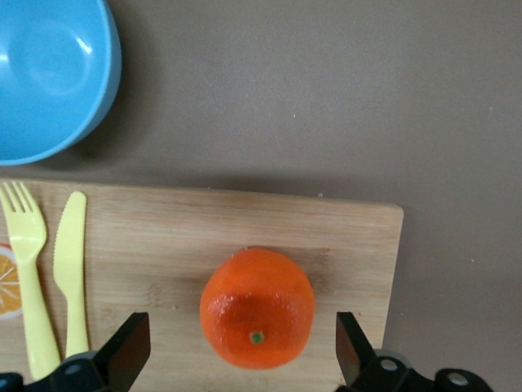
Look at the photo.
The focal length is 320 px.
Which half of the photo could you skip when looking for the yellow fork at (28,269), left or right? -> Right
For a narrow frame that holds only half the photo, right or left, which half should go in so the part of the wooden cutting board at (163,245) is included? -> Left
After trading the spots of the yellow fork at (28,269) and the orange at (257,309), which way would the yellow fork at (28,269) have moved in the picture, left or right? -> Right
